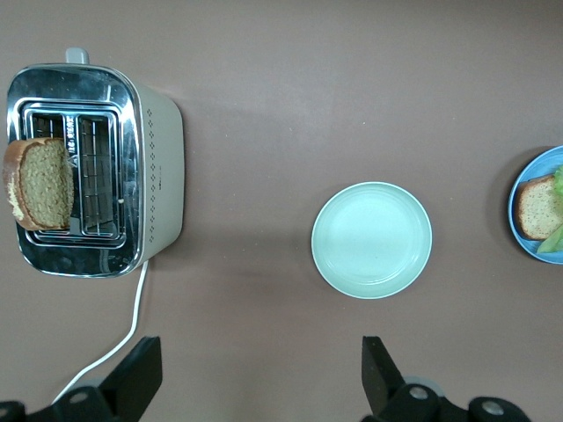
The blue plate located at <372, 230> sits 44.3 centimeters from the gripper's fingertips.
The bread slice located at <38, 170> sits 34.7 centimeters from the gripper's fingertips.
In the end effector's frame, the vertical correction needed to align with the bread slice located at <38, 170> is 9.2 centimeters up.
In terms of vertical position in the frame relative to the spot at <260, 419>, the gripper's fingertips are further up.
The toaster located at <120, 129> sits 32.3 centimeters from the gripper's fingertips.
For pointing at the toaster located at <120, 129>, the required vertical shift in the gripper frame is up.
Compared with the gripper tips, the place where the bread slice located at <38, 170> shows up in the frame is higher.
